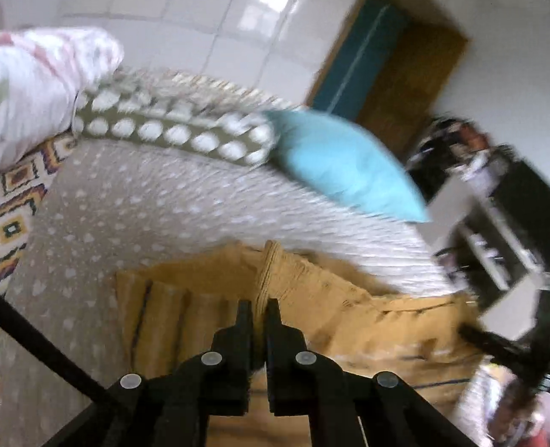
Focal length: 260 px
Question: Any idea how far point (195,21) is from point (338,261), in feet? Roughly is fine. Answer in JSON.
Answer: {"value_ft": 6}

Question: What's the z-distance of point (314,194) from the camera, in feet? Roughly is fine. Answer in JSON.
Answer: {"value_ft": 2}

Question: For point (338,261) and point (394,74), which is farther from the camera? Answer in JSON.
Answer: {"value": "point (394,74)"}

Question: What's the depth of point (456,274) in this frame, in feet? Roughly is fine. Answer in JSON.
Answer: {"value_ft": 5}

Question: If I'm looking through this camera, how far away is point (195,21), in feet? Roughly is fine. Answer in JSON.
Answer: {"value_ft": 5}

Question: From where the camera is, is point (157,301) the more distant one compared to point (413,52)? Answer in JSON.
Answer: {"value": false}

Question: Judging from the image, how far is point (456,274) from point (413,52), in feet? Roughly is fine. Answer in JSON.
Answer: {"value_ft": 8}

